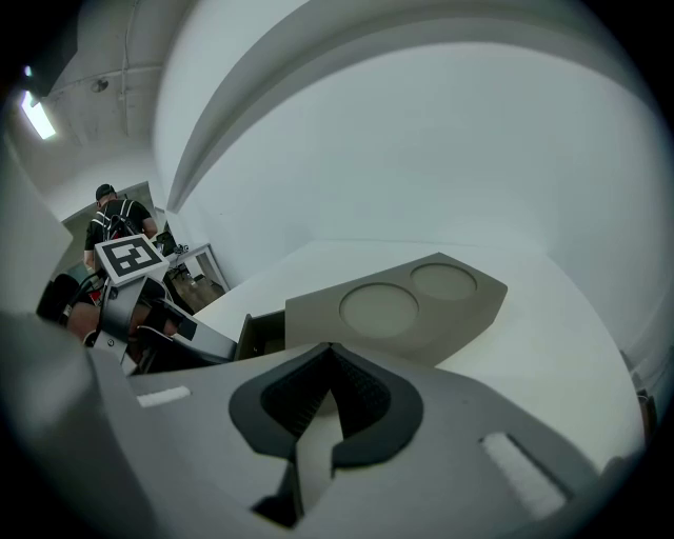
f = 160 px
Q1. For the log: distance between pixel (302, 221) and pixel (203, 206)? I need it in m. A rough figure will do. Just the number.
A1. 1.34

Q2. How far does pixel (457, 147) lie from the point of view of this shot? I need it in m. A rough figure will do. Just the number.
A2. 0.27

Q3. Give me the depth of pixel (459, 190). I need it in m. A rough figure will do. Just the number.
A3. 0.31

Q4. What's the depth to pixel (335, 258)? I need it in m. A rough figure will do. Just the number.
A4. 0.44

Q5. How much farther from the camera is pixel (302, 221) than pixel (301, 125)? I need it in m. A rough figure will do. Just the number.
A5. 0.20

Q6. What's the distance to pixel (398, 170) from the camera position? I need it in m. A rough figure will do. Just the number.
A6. 0.38

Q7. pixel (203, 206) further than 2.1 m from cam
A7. no

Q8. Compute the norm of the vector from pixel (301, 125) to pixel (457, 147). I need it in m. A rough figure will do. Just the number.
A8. 0.49

